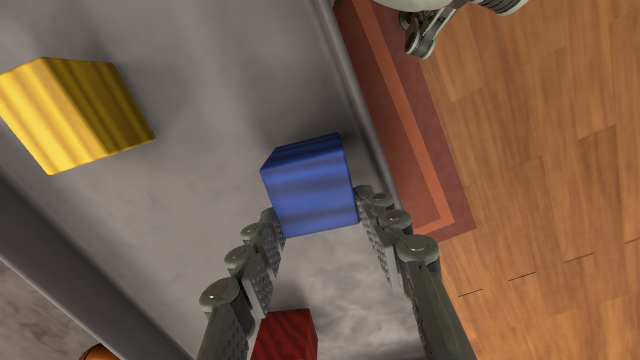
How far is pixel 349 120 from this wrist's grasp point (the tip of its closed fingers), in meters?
0.085

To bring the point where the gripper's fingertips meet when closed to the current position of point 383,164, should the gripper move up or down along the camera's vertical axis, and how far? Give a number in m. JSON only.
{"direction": "up", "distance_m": 0.037}

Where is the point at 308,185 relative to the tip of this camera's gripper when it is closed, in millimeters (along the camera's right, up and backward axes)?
(-7, 24, 7)

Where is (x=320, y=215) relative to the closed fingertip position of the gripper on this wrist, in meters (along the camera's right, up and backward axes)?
(0.001, 0.005, -0.001)

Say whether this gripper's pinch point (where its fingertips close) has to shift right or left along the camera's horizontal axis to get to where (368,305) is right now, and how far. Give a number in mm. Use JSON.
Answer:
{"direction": "right", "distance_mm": 54}

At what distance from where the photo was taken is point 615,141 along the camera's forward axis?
36.03 inches

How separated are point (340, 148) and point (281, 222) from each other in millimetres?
61

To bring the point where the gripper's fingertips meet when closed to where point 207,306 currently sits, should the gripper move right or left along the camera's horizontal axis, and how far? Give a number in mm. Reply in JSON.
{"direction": "left", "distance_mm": 41}

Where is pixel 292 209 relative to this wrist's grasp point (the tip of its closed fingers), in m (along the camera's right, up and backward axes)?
(-0.017, 0.009, 0.000)

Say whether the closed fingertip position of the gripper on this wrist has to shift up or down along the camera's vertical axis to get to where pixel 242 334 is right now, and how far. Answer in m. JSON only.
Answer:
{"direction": "down", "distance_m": 0.031}

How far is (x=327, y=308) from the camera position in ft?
0.868

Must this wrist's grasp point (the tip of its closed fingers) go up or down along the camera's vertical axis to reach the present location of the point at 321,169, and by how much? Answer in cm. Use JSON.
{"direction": "up", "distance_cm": 3.4}

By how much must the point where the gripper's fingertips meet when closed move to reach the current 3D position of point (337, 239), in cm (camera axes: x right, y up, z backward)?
(1.7, -3.0, -8.0)

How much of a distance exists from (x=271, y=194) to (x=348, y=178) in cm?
4.8

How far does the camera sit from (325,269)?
0.242 metres

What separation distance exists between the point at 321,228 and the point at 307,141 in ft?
0.212

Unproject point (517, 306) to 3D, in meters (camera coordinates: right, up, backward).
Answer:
(1.080, -0.692, -1.276)

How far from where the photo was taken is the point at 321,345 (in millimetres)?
290

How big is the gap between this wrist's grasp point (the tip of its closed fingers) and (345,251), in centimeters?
9.9

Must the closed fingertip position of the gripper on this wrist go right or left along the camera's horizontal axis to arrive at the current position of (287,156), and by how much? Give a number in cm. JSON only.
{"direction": "left", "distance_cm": 2.0}
